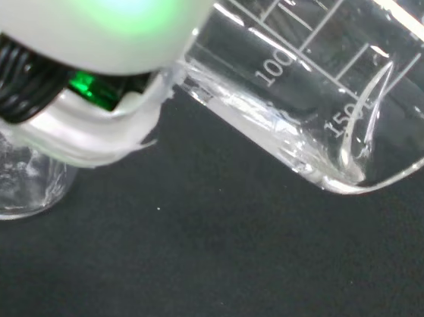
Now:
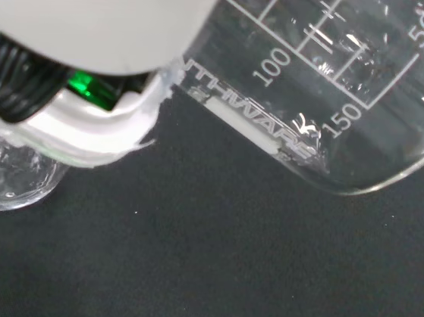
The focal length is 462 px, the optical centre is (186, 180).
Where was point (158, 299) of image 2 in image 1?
[190, 294]
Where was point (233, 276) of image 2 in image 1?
[275, 265]
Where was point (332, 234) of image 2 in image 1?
[391, 212]
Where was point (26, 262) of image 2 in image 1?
[43, 267]
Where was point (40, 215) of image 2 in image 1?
[56, 220]
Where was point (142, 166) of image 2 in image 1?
[161, 163]
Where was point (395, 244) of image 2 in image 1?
out of view
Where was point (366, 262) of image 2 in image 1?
out of view
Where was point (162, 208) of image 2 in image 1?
[187, 202]
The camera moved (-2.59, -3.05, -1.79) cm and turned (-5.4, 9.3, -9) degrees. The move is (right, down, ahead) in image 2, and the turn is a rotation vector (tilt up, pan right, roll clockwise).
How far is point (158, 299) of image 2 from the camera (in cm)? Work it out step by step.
Match in image 1: (190, 294)
Lens distortion: small
Corrected for the turn = (190, 294) rotated by (5.4, -9.3, 9) degrees = (101, 243)
Shift in x = 101 - 158 = -57 px
Pixels from centre = 101 - 186 = -85 px
Depth = (focal length · move right - pixels from centre · move ahead) / shift = (462 · (-2.59) - (-85) · (-1.79)) / (-57) = (-1196.58 - 152.15) / (-57) = -1348.73 / (-57) = 23.7 cm
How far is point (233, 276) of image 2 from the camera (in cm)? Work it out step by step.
Match in image 1: (275, 265)
Lens distortion: small
Corrected for the turn = (275, 265) rotated by (5.4, -9.3, 9) degrees = (188, 226)
Shift in y = 226 - 276 = -50 px
Pixels from centre = 226 - 180 = 46 px
Depth = (focal length · move down - pixels from centre · move ahead) / shift = (462 · (-3.05) - 46 · (-1.79)) / (-50) = (-1409.1 - (-82.34)) / (-50) = -1326.76 / (-50) = 26.5 cm
